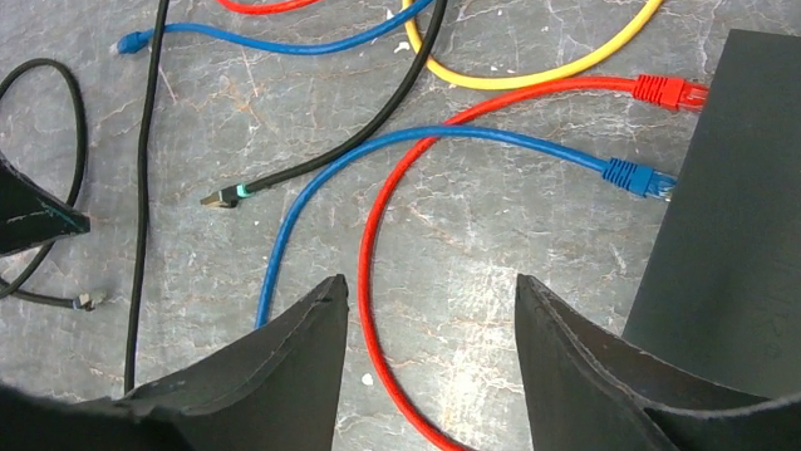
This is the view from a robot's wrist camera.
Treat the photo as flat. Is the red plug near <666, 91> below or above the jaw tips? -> above
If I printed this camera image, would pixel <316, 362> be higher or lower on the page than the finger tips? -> lower
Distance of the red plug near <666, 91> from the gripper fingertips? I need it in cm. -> approx. 17.0 centimeters
